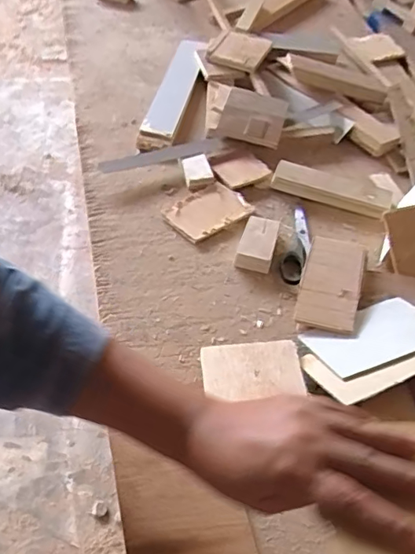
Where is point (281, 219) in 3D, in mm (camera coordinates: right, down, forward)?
(83, -59, 630)

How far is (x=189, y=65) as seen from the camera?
84.4cm

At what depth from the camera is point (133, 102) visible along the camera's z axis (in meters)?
0.766

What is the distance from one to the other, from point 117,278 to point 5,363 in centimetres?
22.5

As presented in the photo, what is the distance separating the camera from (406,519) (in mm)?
282

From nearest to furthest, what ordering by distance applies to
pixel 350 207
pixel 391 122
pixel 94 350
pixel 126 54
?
pixel 94 350, pixel 350 207, pixel 391 122, pixel 126 54

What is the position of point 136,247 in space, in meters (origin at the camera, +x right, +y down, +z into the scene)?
(-0.084, -0.028, 0.583)

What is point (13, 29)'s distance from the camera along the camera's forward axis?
2.556 meters

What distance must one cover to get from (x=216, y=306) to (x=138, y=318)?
0.084 meters

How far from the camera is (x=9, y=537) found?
103.3 centimetres

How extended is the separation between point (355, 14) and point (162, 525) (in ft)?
3.025

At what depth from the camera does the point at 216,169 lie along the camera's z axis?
67.2 cm

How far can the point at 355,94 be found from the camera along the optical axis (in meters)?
0.799

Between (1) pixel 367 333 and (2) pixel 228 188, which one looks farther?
(2) pixel 228 188

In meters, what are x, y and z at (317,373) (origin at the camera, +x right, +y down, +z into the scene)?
(0.097, 0.092, 0.460)

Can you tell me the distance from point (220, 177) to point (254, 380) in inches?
11.60

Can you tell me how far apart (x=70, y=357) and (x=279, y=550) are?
0.222 metres

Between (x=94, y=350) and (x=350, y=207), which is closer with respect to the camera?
(x=94, y=350)

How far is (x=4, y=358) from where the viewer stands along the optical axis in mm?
332

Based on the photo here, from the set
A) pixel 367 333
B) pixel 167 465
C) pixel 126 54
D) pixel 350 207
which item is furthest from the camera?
pixel 126 54

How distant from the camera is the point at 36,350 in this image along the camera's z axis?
332 millimetres

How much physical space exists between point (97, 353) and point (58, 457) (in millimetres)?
953

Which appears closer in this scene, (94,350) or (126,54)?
(94,350)
